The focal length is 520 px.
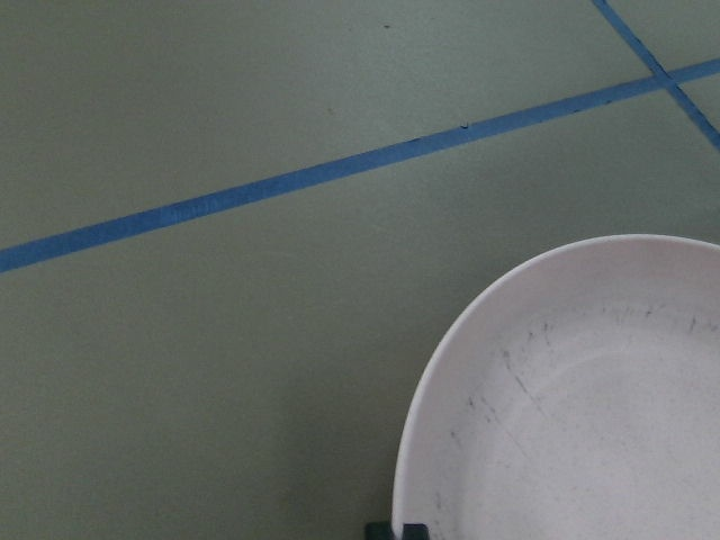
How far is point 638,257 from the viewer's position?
0.677ft

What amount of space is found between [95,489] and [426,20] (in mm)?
280

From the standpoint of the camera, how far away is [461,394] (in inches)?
7.34

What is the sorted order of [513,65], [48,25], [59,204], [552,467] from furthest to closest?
1. [513,65]
2. [48,25]
3. [59,204]
4. [552,467]

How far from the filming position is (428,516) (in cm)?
17.0

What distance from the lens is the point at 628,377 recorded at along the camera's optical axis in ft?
0.690

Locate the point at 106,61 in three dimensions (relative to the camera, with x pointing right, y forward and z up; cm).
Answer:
(-12.3, 25.3, 10.3)

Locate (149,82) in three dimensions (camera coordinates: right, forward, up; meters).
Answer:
(-0.101, 0.250, 0.091)

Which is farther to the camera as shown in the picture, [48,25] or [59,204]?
[48,25]

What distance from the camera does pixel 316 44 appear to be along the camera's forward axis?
10.94 inches

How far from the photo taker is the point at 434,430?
178mm

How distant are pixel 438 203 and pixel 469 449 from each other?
11.1 cm

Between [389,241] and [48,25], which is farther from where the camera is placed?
[48,25]

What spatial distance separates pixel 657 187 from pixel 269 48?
0.212 m

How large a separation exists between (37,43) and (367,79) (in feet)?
0.530

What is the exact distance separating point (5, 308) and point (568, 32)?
0.324m

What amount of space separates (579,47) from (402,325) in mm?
212

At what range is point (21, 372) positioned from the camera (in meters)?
0.185

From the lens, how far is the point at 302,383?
19.8 cm

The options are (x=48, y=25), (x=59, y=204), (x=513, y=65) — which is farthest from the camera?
(x=513, y=65)

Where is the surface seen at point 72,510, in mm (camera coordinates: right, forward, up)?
(-94, 169, -77)

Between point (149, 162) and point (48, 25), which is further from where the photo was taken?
point (48, 25)

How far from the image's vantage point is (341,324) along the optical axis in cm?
21.0
